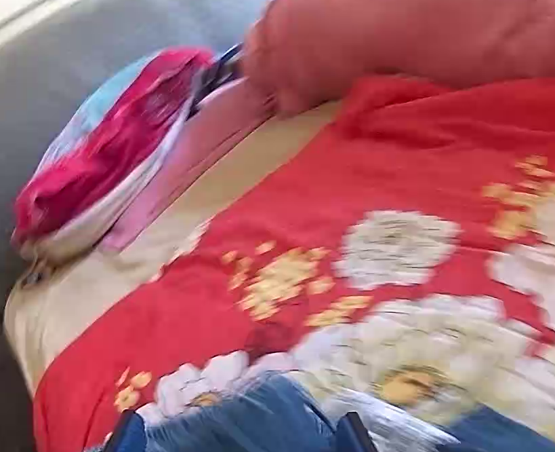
1. Could you figure out which of the pink-and-red pillow at 116,143 and pixel 120,8 is farther away?
That's pixel 120,8.
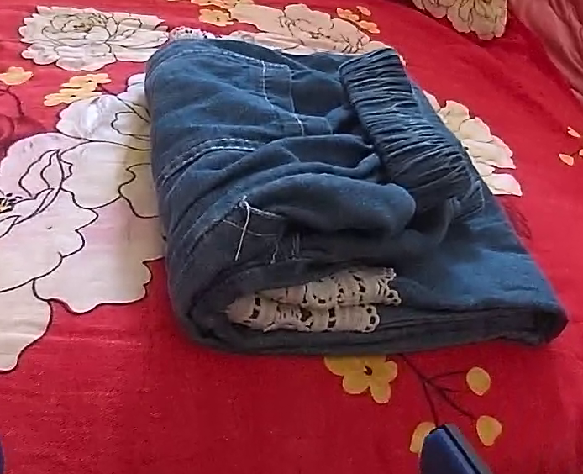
2. Could you figure out which of pixel 203,154 and the red floral blanket at 123,468 is farther away?
That's pixel 203,154.
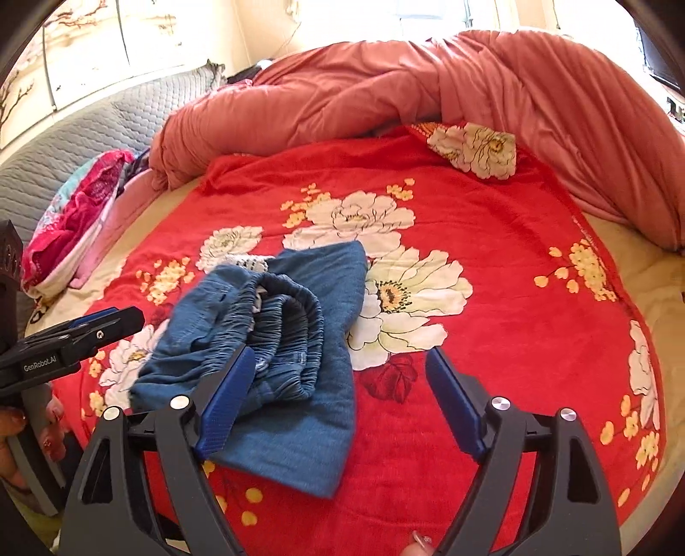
3. Could you figure out which of pixel 283,302 and pixel 254,133 is farther away?
That's pixel 254,133.
